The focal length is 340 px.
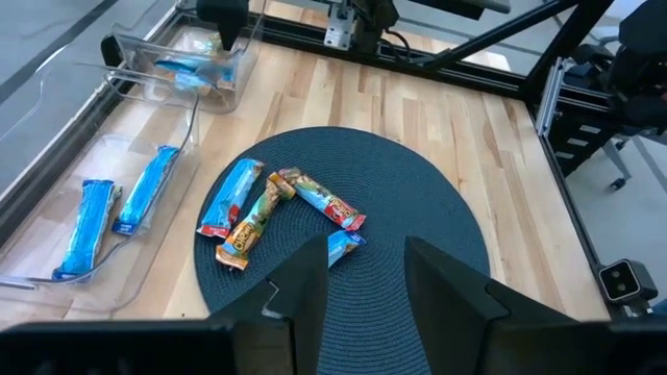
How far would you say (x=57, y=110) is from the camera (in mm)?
451

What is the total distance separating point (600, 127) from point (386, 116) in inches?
20.11

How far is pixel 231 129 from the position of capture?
0.513 meters

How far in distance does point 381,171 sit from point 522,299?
0.450m

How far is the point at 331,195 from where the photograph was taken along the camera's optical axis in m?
0.443

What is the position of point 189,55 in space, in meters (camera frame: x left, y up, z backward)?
(0.206, 0.189, -0.469)

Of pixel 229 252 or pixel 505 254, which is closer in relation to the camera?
pixel 229 252

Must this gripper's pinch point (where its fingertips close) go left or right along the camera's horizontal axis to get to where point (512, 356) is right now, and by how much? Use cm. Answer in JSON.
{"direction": "right", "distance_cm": 1.7}

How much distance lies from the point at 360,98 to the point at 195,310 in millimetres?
442

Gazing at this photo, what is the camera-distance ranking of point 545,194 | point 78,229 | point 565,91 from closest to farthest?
point 78,229 → point 545,194 → point 565,91

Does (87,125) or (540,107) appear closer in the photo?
(87,125)

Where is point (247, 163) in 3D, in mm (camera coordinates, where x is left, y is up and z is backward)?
(118, 37, -450)

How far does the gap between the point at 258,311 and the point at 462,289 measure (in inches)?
1.61

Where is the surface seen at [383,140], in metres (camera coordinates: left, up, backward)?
(-0.076, 0.083, -0.554)

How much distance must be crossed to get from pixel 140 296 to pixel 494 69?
0.773m

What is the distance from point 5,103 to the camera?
5.005 feet

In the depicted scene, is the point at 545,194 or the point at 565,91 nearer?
the point at 545,194

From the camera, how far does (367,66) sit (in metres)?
0.686

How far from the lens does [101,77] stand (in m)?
0.507

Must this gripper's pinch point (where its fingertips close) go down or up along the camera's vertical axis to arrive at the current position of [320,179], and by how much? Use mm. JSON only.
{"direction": "up", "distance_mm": 34}

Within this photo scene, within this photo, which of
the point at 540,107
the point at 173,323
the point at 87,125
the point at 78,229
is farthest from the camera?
the point at 540,107

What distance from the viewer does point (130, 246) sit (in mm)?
375

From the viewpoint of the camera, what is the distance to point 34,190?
38.5 cm

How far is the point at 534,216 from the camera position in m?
0.519

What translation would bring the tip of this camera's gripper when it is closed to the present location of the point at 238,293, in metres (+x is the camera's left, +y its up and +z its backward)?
(0.116, -0.092, -0.254)

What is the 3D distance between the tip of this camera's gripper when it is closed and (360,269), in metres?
0.309

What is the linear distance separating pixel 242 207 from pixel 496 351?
39.9cm
